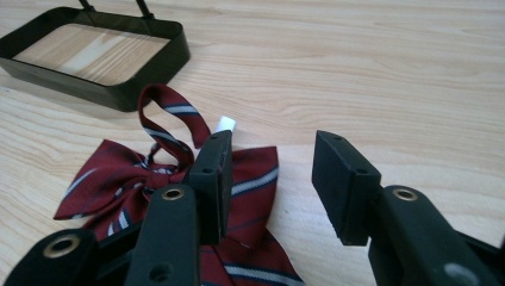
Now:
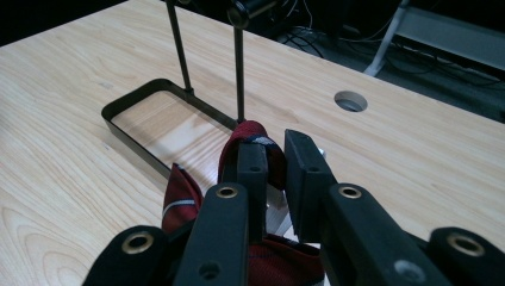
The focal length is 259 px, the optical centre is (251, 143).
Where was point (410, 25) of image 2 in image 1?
out of view
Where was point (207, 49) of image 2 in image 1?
out of view
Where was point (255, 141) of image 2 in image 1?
moved
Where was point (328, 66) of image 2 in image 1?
out of view
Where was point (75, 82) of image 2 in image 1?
out of view
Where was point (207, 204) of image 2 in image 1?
on the gripper
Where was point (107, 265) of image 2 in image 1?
on the gripper
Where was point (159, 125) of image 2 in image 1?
[63, 53]
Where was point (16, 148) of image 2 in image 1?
out of view
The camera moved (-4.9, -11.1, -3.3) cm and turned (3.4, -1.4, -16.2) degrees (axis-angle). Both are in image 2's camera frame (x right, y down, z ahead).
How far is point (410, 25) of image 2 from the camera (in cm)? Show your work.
In image 1: out of view, so can't triangulate
Depth by eye ~ 132.9 cm
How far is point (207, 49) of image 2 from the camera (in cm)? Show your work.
In image 1: out of view, so can't triangulate
Depth by eye ~ 46.1 cm
